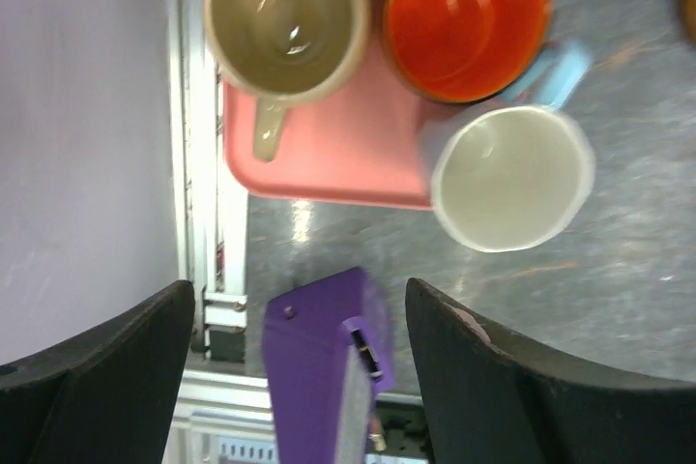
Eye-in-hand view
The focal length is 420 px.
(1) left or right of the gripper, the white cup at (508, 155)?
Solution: right
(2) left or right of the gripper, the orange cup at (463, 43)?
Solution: right
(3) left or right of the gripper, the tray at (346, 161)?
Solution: right
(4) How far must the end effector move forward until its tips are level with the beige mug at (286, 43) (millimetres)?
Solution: roughly 222 millimetres
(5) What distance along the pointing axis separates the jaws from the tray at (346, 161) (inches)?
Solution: roughly 7.1 inches
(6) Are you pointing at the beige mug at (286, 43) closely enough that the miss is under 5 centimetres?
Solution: yes
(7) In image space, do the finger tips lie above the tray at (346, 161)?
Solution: no
